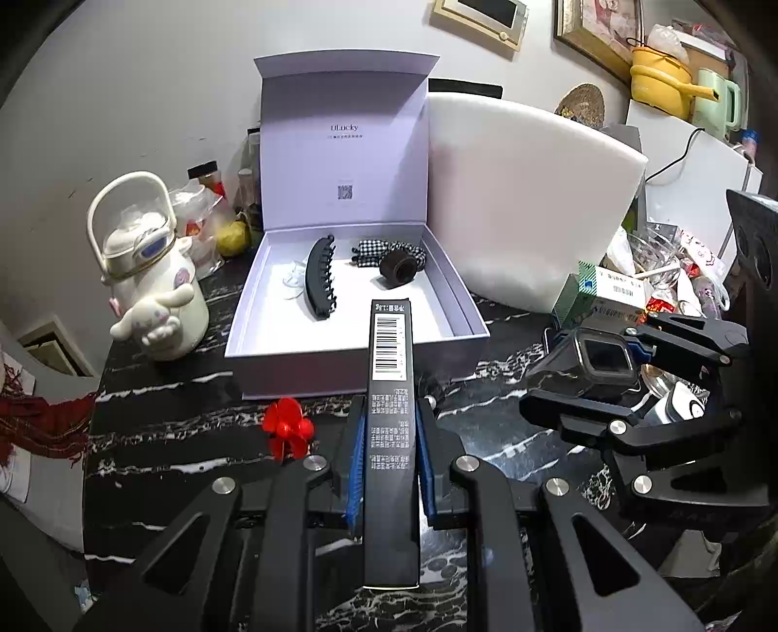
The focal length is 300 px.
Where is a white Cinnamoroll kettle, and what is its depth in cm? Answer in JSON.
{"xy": [151, 287], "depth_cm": 20.4}
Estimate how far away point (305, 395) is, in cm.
25.9
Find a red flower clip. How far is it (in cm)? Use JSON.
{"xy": [287, 428], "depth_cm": 20.5}
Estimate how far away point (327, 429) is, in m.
0.238
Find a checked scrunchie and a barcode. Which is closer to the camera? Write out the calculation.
Checked scrunchie: at (375, 253), depth ≈ 39.2 cm
Barcode: at (389, 347), depth ≈ 12.0 cm
Compare the depths: 12.0 < 39.2
Answer: barcode
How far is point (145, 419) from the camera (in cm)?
21.6
